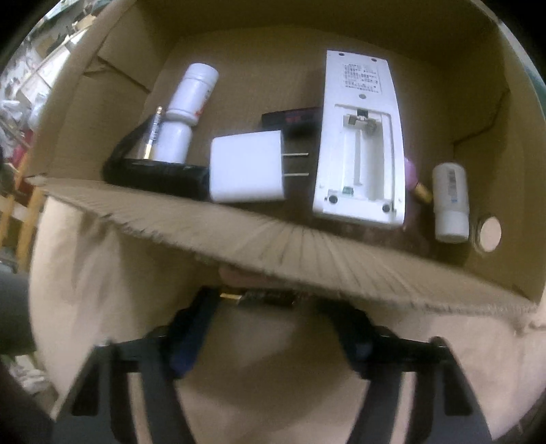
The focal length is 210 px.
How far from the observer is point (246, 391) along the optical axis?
0.103 meters

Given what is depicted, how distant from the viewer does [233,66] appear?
13.3 centimetres

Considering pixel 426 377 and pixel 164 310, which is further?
pixel 164 310

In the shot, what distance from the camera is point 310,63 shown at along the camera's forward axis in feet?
0.408

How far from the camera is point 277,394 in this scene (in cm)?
10.1

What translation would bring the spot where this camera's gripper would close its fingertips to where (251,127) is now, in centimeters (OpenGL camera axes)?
(-1.5, 11.4, -0.5)

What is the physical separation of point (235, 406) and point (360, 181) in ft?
0.484

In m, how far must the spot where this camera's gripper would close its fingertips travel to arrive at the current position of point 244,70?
0.174

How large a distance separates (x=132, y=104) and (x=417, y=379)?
24.6 cm

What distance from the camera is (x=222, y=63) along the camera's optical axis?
0.134m

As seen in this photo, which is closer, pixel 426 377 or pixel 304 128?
pixel 426 377

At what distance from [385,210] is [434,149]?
0.098m

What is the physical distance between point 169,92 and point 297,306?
0.206 m

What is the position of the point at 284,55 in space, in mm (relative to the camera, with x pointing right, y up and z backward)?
(10, 150, -127)

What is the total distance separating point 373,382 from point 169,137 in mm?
168

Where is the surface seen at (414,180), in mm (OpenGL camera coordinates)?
(89, 35, -105)

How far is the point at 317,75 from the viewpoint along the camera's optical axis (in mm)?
125

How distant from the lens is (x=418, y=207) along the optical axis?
4.64 inches

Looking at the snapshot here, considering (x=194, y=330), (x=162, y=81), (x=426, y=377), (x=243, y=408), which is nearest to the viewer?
(x=426, y=377)

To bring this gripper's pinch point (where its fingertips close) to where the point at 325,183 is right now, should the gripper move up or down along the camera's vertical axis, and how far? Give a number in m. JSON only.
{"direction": "up", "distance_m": 0.059}

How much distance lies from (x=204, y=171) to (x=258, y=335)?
0.099 metres

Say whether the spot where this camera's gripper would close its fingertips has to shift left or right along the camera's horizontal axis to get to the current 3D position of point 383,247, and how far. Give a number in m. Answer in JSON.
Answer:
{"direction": "right", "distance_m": 0.067}

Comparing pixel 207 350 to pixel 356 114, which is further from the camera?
pixel 207 350

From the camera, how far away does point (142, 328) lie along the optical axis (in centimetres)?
11.8

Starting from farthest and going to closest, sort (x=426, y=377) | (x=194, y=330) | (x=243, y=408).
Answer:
(x=243, y=408), (x=194, y=330), (x=426, y=377)

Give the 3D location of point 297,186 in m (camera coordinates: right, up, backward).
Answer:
(0.016, 0.030, -0.121)

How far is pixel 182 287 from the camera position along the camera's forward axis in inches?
4.86
